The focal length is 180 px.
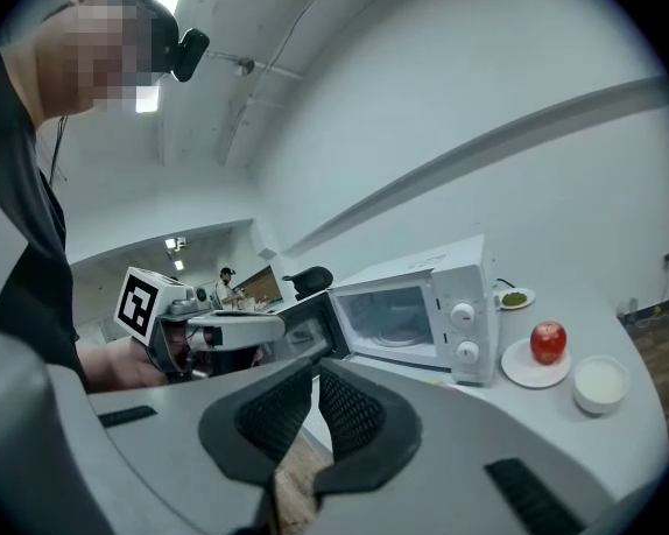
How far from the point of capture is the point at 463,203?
1.084 meters

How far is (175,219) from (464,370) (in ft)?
9.641

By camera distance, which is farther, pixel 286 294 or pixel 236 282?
pixel 236 282

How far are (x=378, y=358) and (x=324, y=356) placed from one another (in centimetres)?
17.2

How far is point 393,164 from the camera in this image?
1225 mm

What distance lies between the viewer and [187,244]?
377.5 centimetres

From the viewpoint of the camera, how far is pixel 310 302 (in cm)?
53.0

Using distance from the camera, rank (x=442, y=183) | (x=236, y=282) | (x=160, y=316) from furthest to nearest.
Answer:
(x=236, y=282)
(x=442, y=183)
(x=160, y=316)

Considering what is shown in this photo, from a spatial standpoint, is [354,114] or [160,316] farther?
[354,114]

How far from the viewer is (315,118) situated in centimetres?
152.0

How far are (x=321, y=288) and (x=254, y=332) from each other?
0.874 m

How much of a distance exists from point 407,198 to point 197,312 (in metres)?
1.533

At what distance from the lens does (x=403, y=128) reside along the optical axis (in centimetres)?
106.9

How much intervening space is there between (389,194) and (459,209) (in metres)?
0.573

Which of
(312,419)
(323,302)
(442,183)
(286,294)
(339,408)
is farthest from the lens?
(286,294)

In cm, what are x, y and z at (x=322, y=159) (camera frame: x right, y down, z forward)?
(-10.9, -110.8, 164.8)

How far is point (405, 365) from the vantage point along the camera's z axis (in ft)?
1.421

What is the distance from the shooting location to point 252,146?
2.284 meters

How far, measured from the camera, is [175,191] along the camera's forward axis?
1822 millimetres

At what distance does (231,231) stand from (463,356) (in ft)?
15.942

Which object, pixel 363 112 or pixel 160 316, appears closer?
pixel 160 316

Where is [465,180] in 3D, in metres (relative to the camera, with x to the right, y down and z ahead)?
(0.913, -0.604, 1.020)

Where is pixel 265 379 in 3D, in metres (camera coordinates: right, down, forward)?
(-0.033, 0.054, 0.072)
